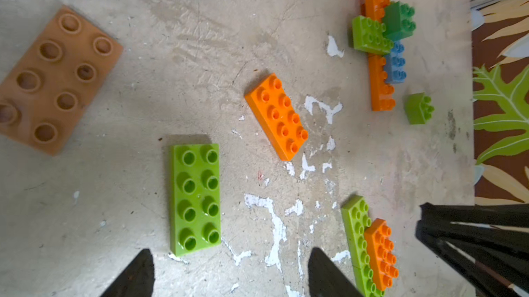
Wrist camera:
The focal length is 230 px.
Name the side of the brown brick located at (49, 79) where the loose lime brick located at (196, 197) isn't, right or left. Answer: Left
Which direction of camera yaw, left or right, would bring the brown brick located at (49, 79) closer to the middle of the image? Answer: Left
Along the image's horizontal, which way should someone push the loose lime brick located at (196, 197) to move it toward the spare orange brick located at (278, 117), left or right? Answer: Right
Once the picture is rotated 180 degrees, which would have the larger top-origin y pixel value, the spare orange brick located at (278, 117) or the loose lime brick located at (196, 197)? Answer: The spare orange brick
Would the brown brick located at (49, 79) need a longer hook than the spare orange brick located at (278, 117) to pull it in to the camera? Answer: No
